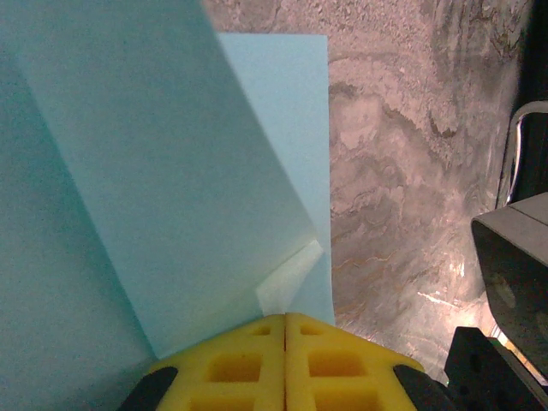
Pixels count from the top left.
Operator: I want to know how far the surface at [200, 258] is from the camera. No need to be exact.
Robot: 7 cm
Operator: I want to know how far the paper at [171, 171] is from the camera. No need to be exact.
Robot: 6 cm
Operator: I want to know how far the surface at [430, 221] is from the camera. No need to be exact.
Robot: 17 cm
Operator: I want to know how far the surface at [257, 360] is from the camera. No need to be exact.
Robot: 7 cm
Operator: I want to know how far the surface at [264, 253] is from the camera. No need to be exact.
Robot: 9 cm
Operator: I want to know how far the surface at [290, 159] is from the camera. No need to be exact.
Robot: 9 cm
